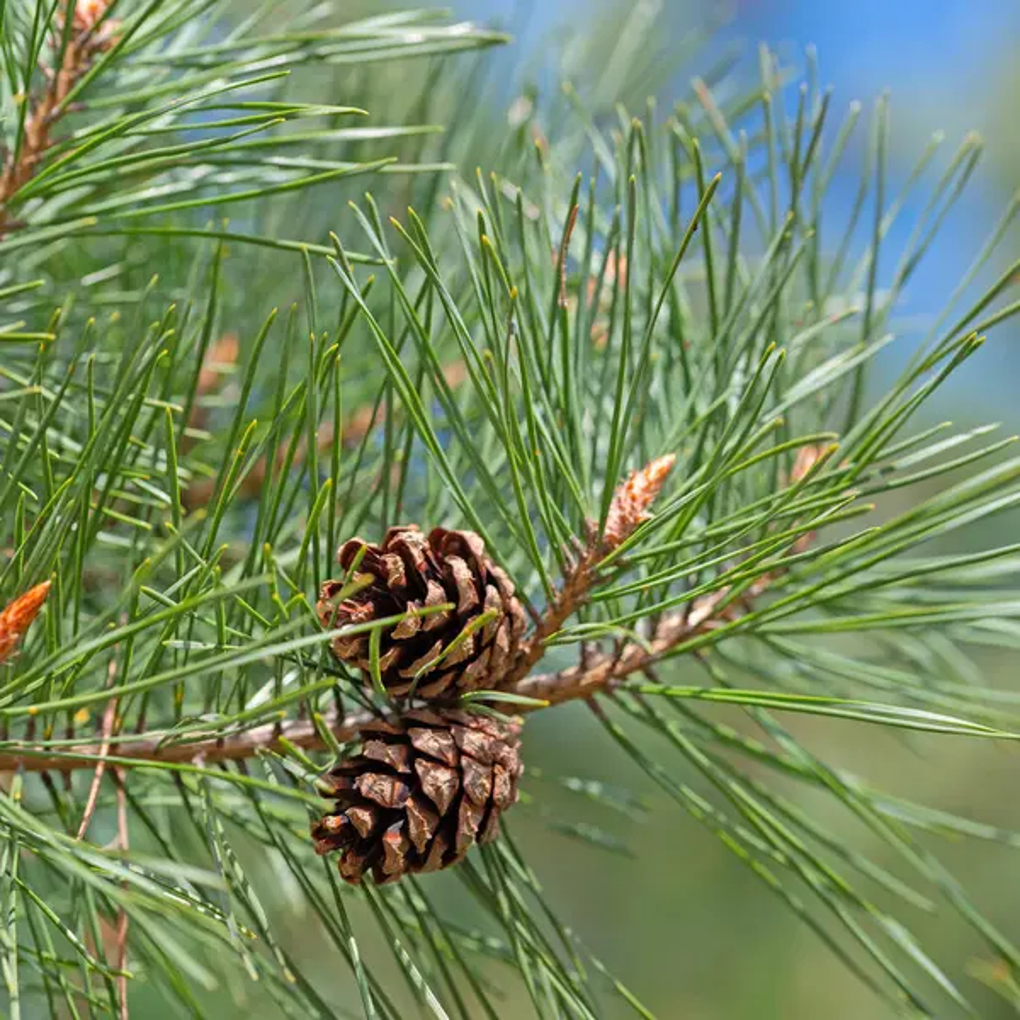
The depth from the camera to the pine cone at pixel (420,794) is 32.2 centimeters.
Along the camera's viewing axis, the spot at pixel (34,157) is 38.3 centimeters out.
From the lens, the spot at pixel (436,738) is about 32.6 centimeters away.
